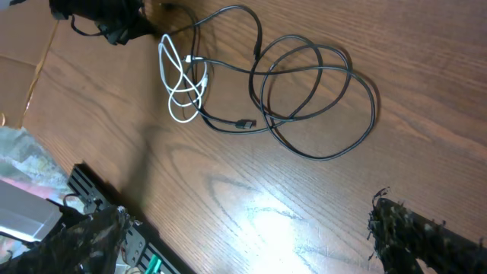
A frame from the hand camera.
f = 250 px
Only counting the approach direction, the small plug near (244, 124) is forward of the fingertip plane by 33 cm.
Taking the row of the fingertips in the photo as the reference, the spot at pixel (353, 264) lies below it.
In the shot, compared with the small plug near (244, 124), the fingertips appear lower.
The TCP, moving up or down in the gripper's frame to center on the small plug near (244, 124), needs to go 9 cm down.
